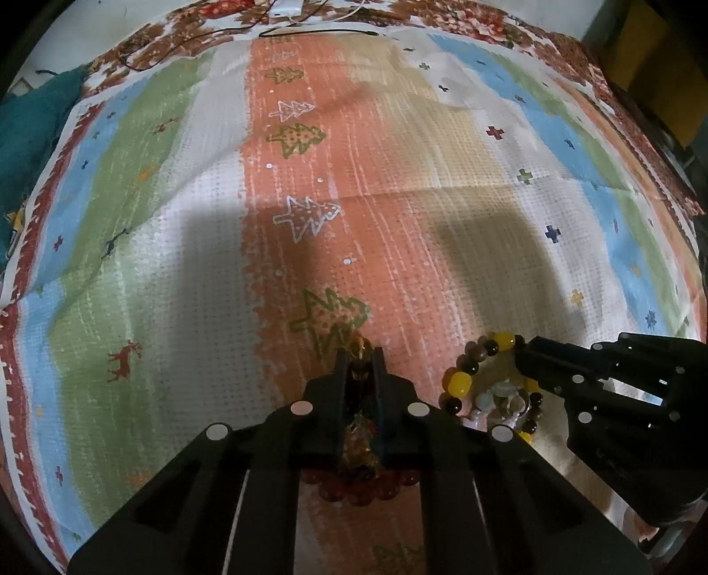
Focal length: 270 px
- the point at [424, 67] camera range: 26.7 cm
- straight-line distance the point at [424, 67] to the point at [318, 400]: 40.1 cm
- the point at [290, 285] distance from lens: 14.9 cm
- distance camera to the point at [281, 154]: 16.9 cm
- the point at [244, 262] to the point at [290, 285] dist: 3.2 cm
- distance camera to the point at [318, 400]: 8.6 cm
